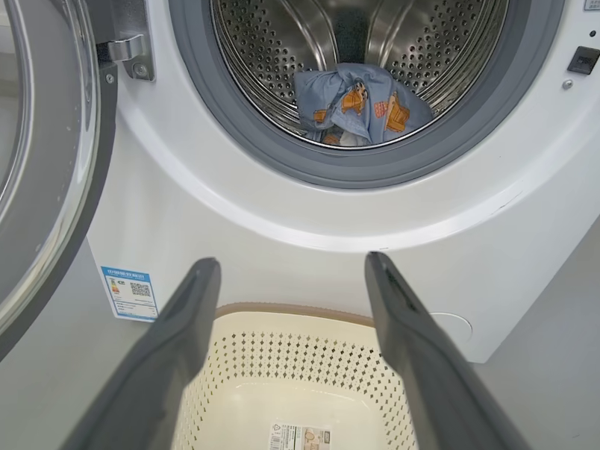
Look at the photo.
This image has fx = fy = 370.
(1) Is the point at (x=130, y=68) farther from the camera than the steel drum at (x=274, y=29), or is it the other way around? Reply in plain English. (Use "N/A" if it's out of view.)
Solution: The steel drum at (x=274, y=29) is the farther one.
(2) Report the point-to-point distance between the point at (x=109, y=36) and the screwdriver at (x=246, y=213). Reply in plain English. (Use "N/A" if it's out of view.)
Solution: N/A
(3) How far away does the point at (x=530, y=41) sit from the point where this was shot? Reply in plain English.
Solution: The camera is 0.281 m from the point at (x=530, y=41).
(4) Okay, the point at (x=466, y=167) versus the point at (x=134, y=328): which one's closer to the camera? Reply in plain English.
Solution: The point at (x=466, y=167), it seems.
